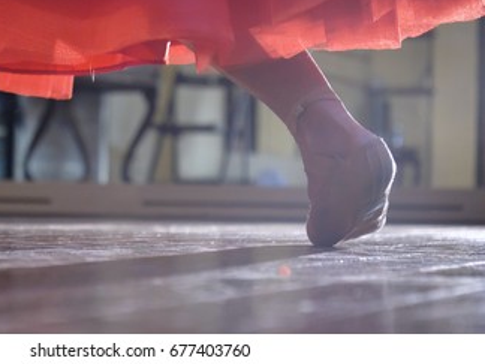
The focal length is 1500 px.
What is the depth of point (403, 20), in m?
1.939
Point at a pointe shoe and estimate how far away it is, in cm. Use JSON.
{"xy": [346, 187], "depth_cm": 175.4}
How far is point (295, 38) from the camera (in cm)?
185.2
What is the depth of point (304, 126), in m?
1.824
